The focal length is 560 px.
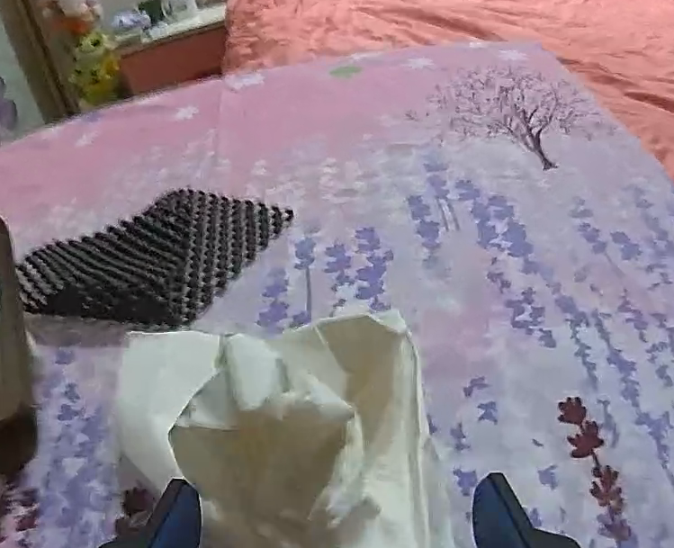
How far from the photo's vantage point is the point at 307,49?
1.20 metres

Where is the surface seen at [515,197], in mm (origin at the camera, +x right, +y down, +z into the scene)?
(73, -33, 221)

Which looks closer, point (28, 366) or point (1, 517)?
point (1, 517)

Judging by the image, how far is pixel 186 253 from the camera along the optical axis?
22.1cm

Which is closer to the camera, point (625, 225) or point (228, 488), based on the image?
point (228, 488)

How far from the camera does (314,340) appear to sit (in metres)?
0.13

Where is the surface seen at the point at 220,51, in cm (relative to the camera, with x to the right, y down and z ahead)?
(-38.9, -75.9, 175.2)

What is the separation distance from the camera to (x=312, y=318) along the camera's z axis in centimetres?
18.4

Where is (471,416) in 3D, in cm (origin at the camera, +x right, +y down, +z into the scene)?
(3.6, 3.8, 14.4)

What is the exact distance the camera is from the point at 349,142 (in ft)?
0.91

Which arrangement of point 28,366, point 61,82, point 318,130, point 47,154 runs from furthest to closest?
point 61,82, point 47,154, point 318,130, point 28,366

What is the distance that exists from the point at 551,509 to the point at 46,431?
0.16 m

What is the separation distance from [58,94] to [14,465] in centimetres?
232.4

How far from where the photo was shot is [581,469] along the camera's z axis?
0.13m

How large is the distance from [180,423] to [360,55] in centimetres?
33.0

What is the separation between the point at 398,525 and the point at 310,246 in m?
0.13

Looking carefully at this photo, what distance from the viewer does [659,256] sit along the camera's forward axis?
0.18 metres

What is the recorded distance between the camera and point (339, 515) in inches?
3.96

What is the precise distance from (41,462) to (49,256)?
0.364 feet

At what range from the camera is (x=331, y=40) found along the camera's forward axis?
1.23 m

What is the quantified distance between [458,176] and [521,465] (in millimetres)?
141

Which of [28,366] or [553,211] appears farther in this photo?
[553,211]

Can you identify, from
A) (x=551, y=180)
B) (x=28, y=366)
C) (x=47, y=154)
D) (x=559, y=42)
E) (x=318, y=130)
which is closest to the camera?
(x=28, y=366)
